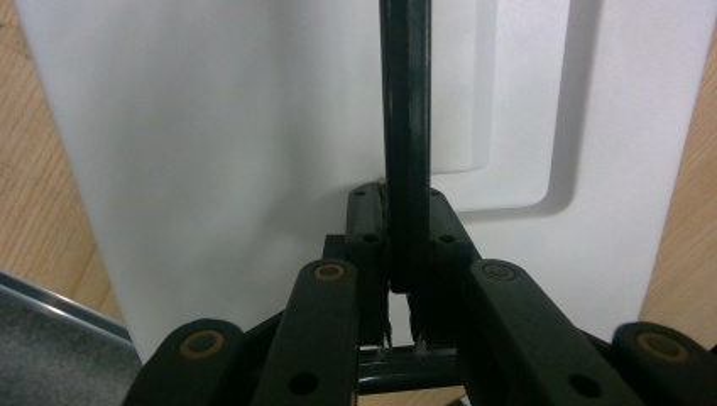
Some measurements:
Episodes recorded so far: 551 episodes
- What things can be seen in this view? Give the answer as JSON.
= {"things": ["black gripper", "black rod", "white panel with a raised or recessed rounded section", "wood-look surface", "metal edge strip", "grey carpet-like area"]}
- depth check: the white lid at x=210, y=170 vs the spot at pixel x=711, y=241, which is farther
= spot at pixel x=711, y=241
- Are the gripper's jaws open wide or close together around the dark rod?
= Close together
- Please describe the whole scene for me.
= A black gripper reaches in from the bottom of the view, with a dark rod between its jaws. Behind it is a large white panel with a rounded, stepped shape on its right side, lying on a wood-look surface. A metal edge and a grey carpet-like area show at the lower left.
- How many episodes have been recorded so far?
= 551 episodes have been recorded so far.
